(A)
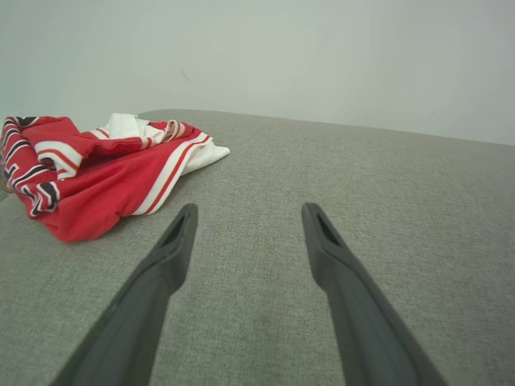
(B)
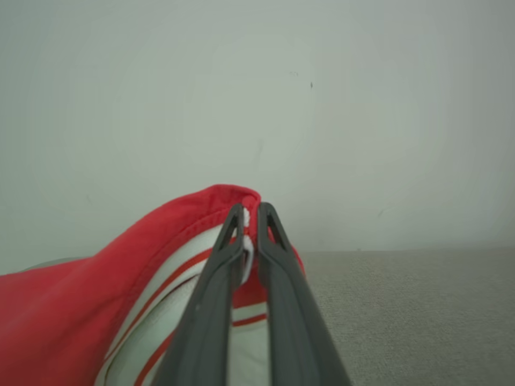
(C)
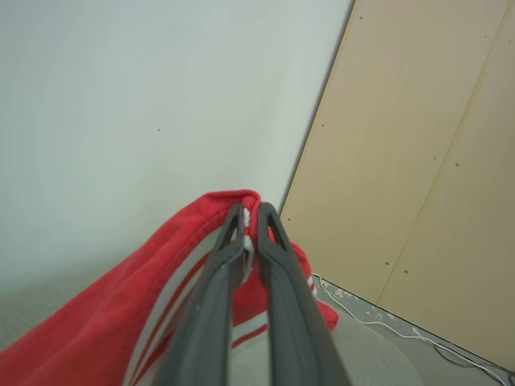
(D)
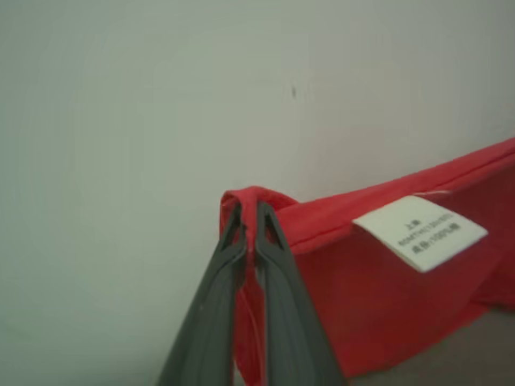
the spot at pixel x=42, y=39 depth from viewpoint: 26 centimeters.
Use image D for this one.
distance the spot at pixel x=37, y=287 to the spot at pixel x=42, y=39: 28 centimeters.
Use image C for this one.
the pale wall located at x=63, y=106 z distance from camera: 37 centimeters.
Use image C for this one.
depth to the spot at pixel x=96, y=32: 37 centimeters.
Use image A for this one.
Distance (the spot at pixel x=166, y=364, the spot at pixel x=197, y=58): 59 centimeters.
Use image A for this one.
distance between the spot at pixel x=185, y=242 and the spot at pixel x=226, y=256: 12 centimeters.
